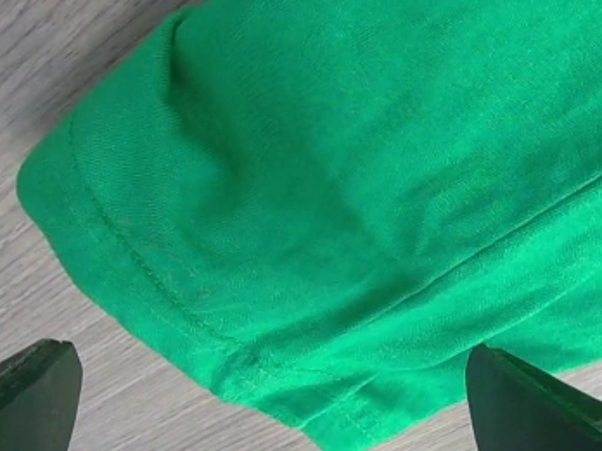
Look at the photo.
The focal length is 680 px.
Estimate the distance between the fingertips and the green cloth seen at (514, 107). Measure in metres.

About 0.072m straight-line.

